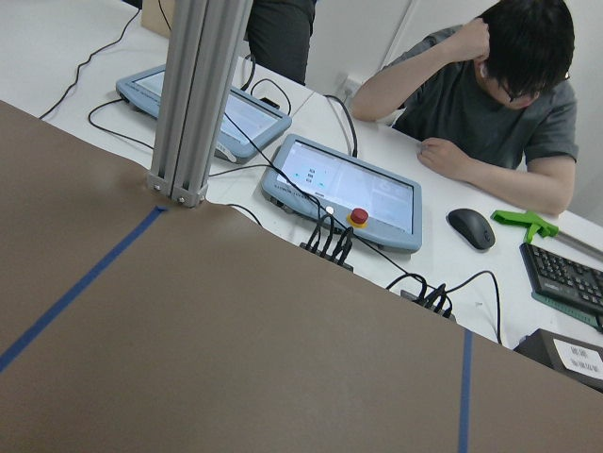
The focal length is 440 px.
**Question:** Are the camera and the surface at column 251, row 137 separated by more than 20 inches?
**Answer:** yes

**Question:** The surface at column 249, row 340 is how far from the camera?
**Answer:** Along the camera's viewing axis, the surface at column 249, row 340 is 16.9 inches out.

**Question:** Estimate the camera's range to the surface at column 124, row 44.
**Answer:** From the viewpoint of this photo, the surface at column 124, row 44 is 39.5 inches away.

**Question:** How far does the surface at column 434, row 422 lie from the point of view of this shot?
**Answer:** The z-distance from the camera to the surface at column 434, row 422 is 16.9 inches.

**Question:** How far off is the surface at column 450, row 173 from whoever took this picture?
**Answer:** The surface at column 450, row 173 appears at a camera distance of 40.8 inches.

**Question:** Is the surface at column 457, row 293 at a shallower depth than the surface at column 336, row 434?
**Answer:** no

